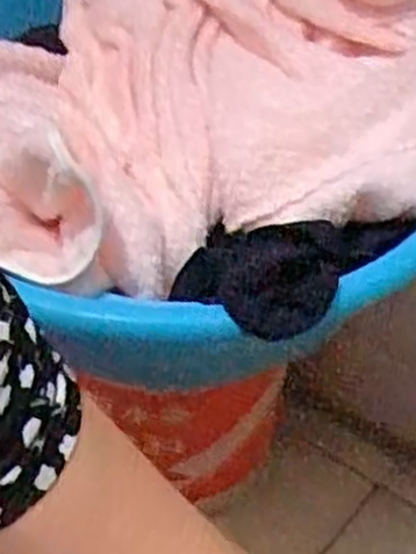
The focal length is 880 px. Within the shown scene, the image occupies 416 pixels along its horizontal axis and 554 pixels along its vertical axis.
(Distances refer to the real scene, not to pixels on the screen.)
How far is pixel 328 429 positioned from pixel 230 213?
0.50 meters

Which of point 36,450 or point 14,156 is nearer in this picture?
point 36,450

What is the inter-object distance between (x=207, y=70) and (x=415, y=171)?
19.7 cm

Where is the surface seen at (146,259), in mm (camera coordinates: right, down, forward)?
(-39, -11, 567)

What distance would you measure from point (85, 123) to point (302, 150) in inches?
5.84

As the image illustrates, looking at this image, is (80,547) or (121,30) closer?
(80,547)

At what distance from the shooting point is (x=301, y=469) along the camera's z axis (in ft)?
3.50

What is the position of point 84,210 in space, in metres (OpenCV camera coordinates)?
(-0.073, -0.039, 0.534)

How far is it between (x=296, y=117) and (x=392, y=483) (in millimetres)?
550

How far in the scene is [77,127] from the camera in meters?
0.60

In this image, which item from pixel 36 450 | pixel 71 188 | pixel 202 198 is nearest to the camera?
pixel 36 450

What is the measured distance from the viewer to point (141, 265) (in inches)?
22.32

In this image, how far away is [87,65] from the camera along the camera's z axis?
69.3 centimetres

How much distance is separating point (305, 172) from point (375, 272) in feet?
0.35

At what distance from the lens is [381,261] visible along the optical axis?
532 mm

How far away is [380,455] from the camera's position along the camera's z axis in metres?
1.03

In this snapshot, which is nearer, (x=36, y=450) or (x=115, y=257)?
(x=36, y=450)

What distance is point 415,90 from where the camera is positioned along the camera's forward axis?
61.0cm

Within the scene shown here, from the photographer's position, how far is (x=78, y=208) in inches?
21.09

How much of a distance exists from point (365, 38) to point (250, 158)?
15.1 centimetres

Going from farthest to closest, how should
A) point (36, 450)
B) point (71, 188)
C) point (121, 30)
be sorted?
1. point (121, 30)
2. point (71, 188)
3. point (36, 450)

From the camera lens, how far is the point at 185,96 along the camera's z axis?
659mm

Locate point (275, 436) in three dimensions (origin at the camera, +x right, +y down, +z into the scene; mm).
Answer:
(84, 197, 1074)
